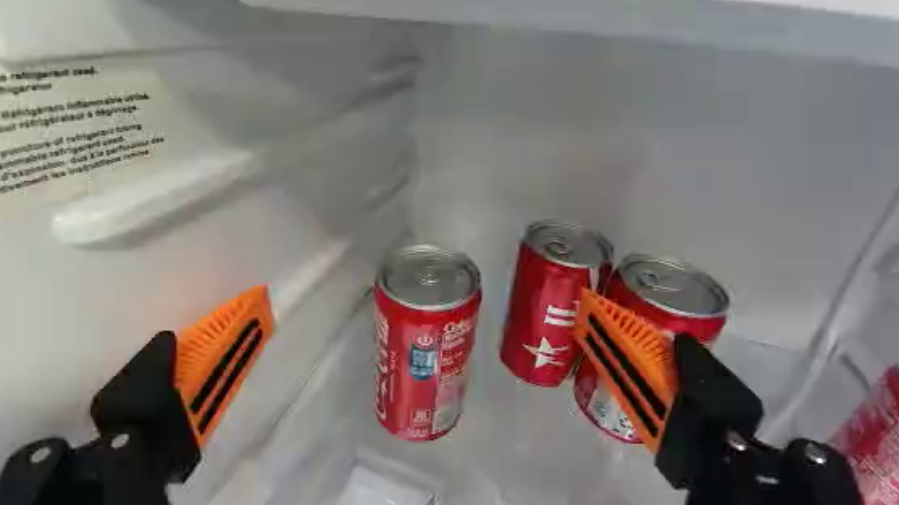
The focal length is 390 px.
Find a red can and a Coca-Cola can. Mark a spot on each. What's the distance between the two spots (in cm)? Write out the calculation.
Red can: pixel (562, 258), depth: about 22.3 cm
Coca-Cola can: pixel (665, 291), depth: about 20.4 cm
Gap in the image plane: about 5.1 cm
Depth gap = 22.3 - 20.4 = 1.9 cm
Total distance = sqrt(gap in the image plane^2 + depth gap^2) = sqrt(5.1^2 + 1.9^2) = 5.4 cm
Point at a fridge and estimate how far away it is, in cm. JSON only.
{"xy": [225, 50], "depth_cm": 14.3}
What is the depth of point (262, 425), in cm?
21.6
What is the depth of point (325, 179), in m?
0.230
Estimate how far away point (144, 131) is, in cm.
12.1
